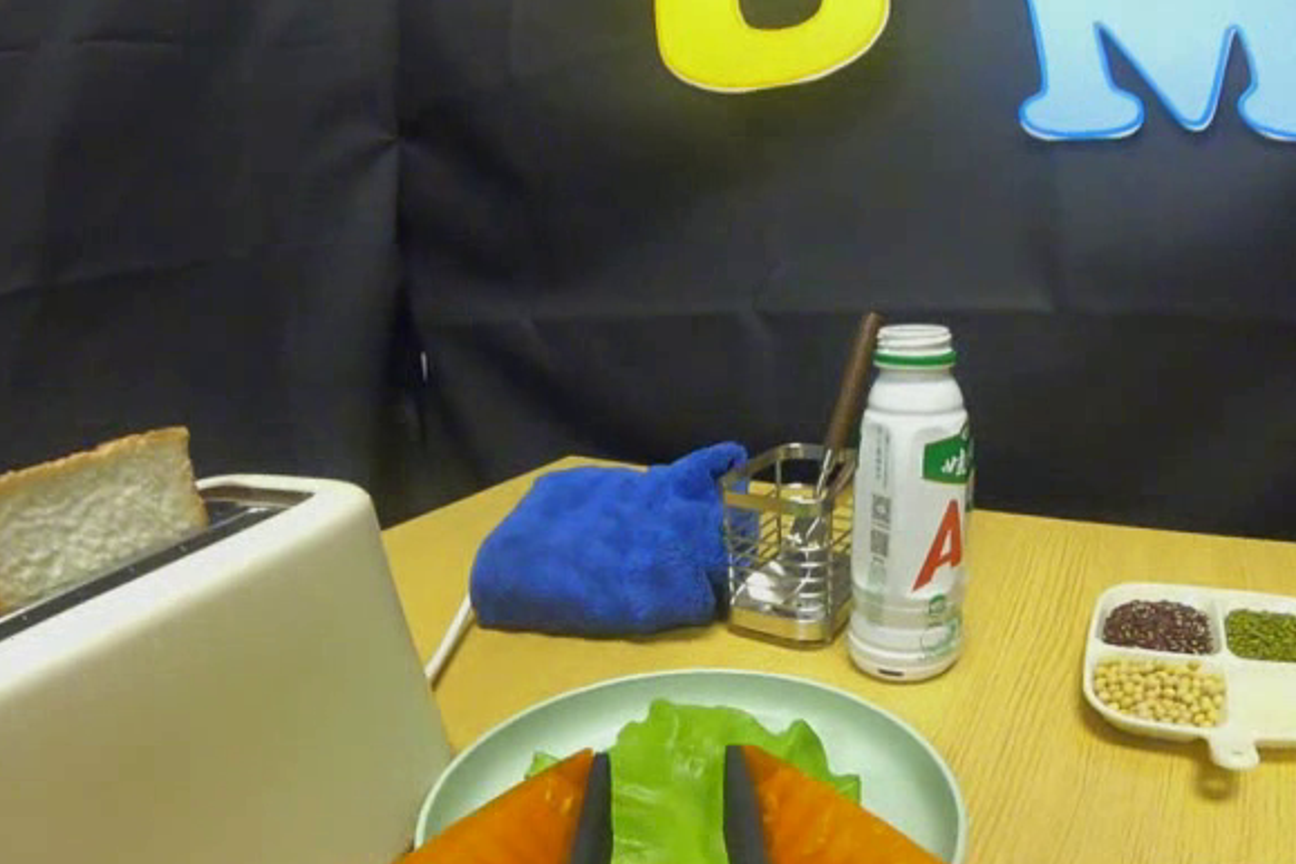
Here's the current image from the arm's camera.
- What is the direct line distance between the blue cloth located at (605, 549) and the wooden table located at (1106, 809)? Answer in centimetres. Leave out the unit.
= 33.1
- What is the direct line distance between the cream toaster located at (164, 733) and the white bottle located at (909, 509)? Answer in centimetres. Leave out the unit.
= 32.3
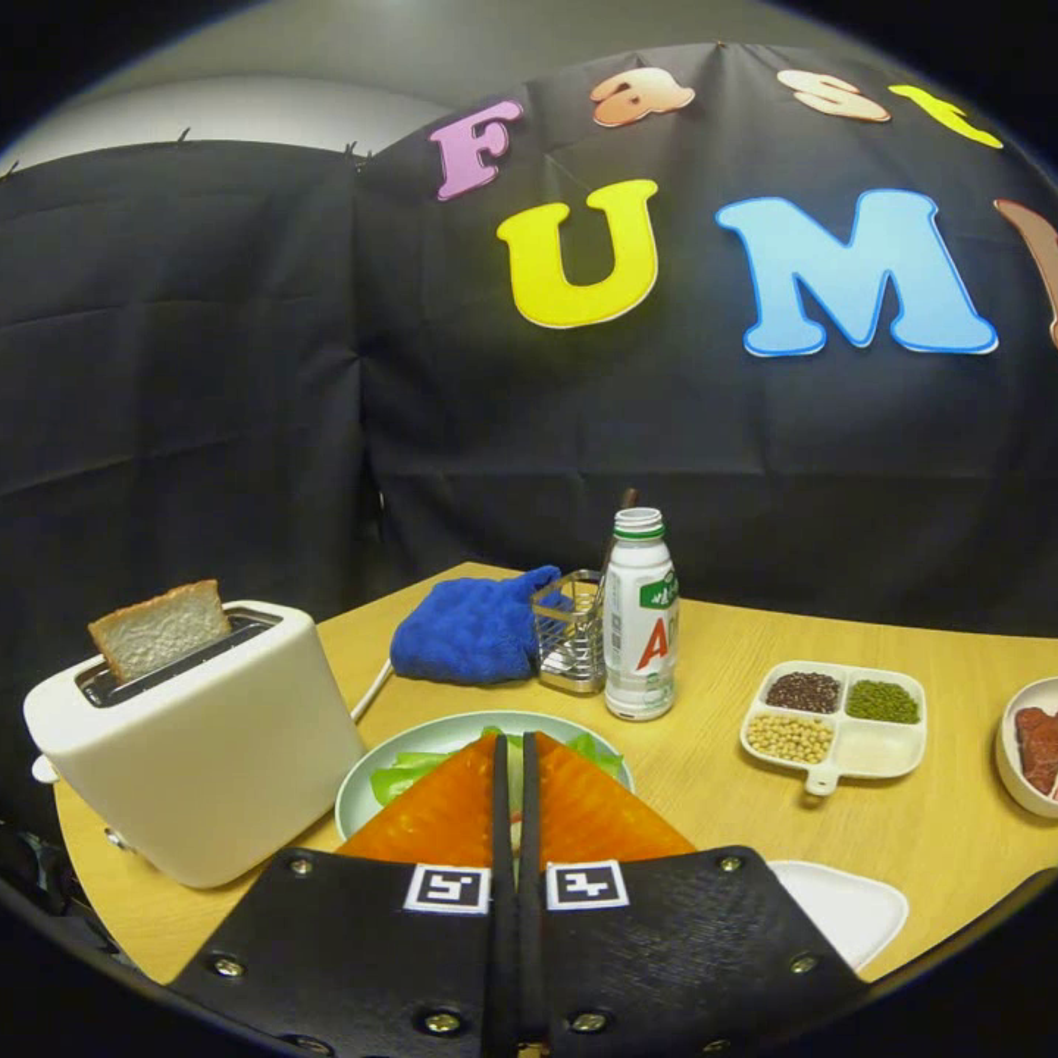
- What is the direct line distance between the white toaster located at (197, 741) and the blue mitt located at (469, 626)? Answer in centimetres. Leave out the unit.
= 32.8
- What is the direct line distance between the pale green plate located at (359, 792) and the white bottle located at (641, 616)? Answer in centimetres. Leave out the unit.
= 26.6
